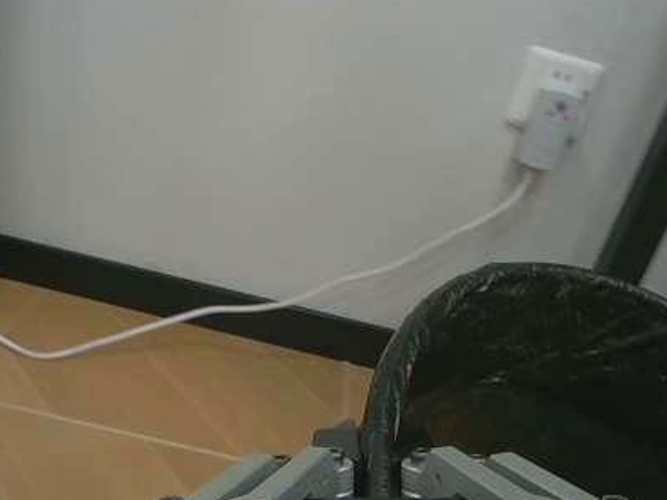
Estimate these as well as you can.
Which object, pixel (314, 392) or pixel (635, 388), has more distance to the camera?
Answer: pixel (314, 392)
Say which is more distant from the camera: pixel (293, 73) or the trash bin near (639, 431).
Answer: pixel (293, 73)
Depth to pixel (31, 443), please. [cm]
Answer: 61.0
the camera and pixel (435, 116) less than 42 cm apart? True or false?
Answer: false
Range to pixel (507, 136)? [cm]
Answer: 76.0
